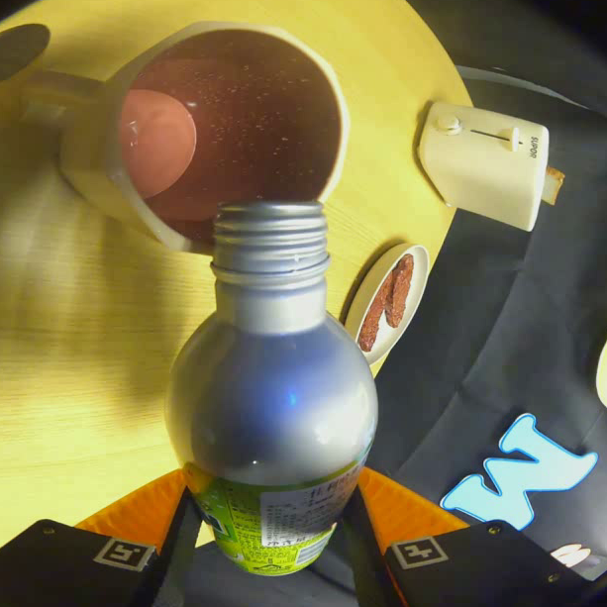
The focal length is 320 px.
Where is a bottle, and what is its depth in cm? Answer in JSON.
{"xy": [270, 395], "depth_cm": 7.2}
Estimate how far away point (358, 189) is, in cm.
30.4
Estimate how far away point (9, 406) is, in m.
0.18
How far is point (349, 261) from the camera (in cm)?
35.9
